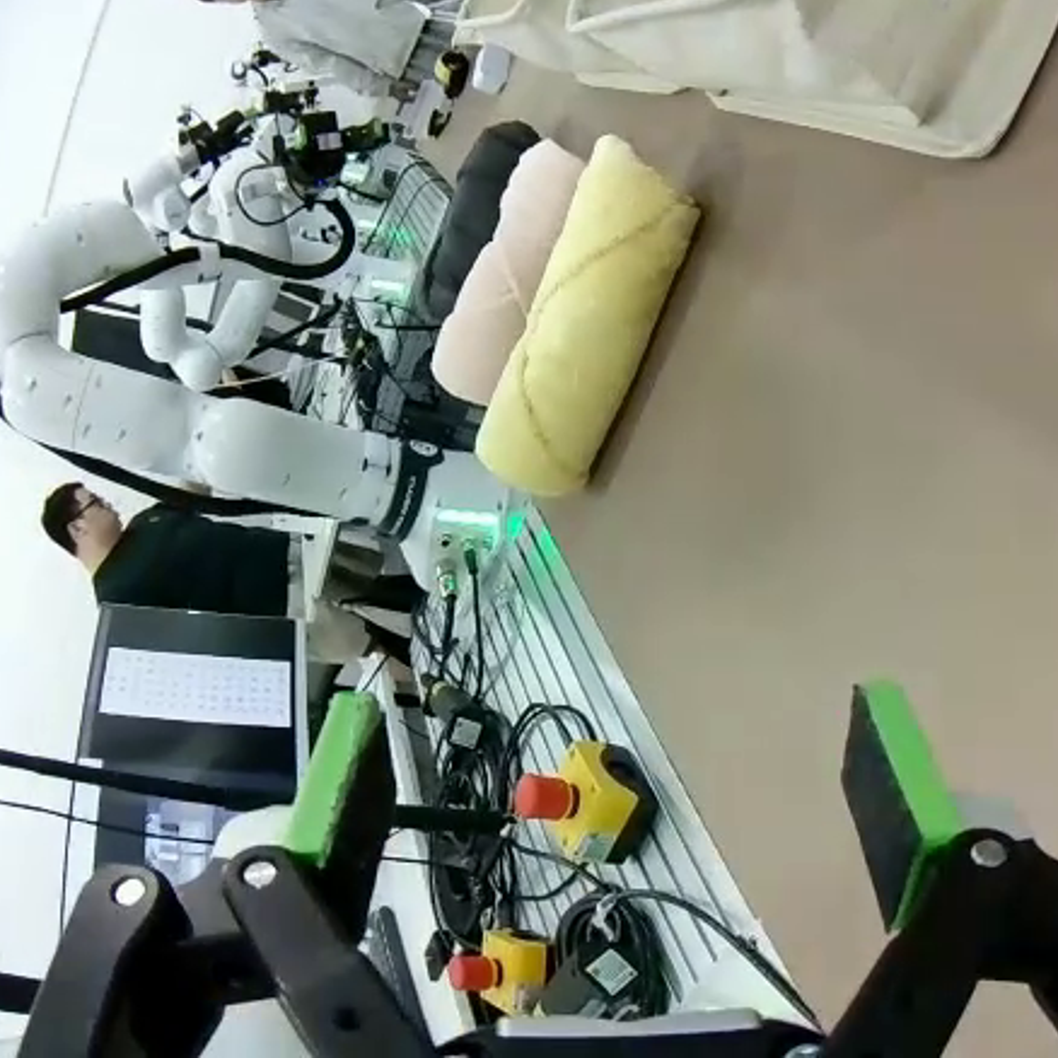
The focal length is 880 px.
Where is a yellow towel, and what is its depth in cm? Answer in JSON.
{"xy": [619, 250], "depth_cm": 50.5}
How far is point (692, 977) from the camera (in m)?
0.55
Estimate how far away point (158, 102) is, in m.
3.90
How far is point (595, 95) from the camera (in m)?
0.78
